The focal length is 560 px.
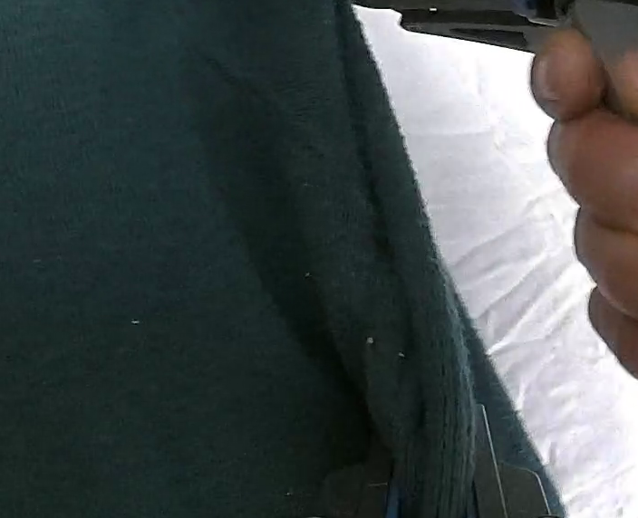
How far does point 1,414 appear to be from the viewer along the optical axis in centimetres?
12.9

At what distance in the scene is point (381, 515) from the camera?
0.078 m

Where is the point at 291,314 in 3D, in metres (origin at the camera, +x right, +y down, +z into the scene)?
(-0.007, 0.013, 0.132)

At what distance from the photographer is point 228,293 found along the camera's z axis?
136 mm

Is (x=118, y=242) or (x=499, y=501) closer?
(x=499, y=501)

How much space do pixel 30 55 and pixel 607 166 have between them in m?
0.174

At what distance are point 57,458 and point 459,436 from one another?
0.100m

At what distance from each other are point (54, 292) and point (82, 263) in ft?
0.038

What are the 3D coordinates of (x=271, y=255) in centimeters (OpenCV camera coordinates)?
(-1.2, -0.1, 13.8)

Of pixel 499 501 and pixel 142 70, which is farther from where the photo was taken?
pixel 142 70

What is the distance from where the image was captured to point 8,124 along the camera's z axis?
0.154 m

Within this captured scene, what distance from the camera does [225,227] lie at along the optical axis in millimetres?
141

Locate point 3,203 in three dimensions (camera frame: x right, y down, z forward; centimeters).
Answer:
(-9.5, -1.7, 14.7)

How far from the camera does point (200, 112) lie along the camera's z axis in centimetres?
15.2

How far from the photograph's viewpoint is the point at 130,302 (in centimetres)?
13.7

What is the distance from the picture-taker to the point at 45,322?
138 mm

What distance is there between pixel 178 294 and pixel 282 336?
2.9 centimetres

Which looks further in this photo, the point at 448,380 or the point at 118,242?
the point at 118,242

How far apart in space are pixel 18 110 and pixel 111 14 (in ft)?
0.139

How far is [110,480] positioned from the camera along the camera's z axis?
120 millimetres

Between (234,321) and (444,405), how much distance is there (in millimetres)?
61
